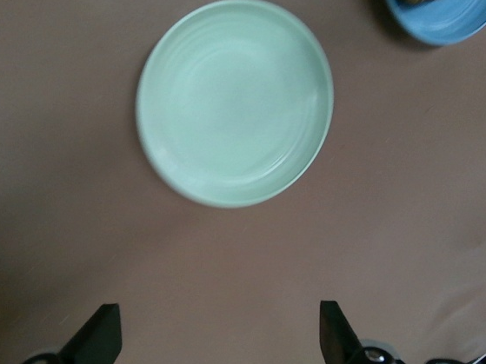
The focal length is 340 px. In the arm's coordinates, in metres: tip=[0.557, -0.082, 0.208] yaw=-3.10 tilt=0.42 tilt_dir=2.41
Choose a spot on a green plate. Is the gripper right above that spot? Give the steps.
Green plate: pixel (235, 101)
Where the gripper would land: (172, 176)
Gap right in the picture ≈ 0.073 m
Gap up in the picture ≈ 0.068 m
Picture right, in the arm's axes = (cos(yaw), sin(yaw)) = (cos(-3.10), sin(-3.10)) = (-0.999, -0.042)
Picture up, in the arm's axes = (-sin(yaw), cos(yaw)) = (0.042, -0.999)
Move = gap right × picture right + gap up × picture up = 0.073 × (-0.999, -0.042) + 0.068 × (0.042, -0.999) = (-0.070, -0.071) m
Goal = tip + move = (0.557, -0.082) + (-0.070, -0.071) = (0.487, -0.153) m
Length of the move = √((-0.070)² + (-0.071)²) = 0.100 m
Lined up (within 0.02 m)? 0.100 ≥ 0.02, so no
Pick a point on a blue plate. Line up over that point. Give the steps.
Blue plate: pixel (458, 14)
Where the gripper would land: (172, 176)
Gap right in the picture ≈ 0.350 m
Gap up in the picture ≈ 0.154 m
Picture right, in the arm's axes = (cos(yaw), sin(yaw)) = (cos(-3.10), sin(-3.10)) = (-0.999, -0.042)
Picture up, in the arm's axes = (-sin(yaw), cos(yaw)) = (0.042, -0.999)
Move = gap right × picture right + gap up × picture up = 0.350 × (-0.999, -0.042) + 0.154 × (0.042, -0.999) = (-0.343, -0.169) m
Goal = tip + move = (0.557, -0.082) + (-0.343, -0.169) = (0.214, -0.251) m
Length of the move = √((-0.343)² + (-0.169)²) = 0.382 m
Lined up before moving (within 0.02 m)? 0.382 ≥ 0.02, so no
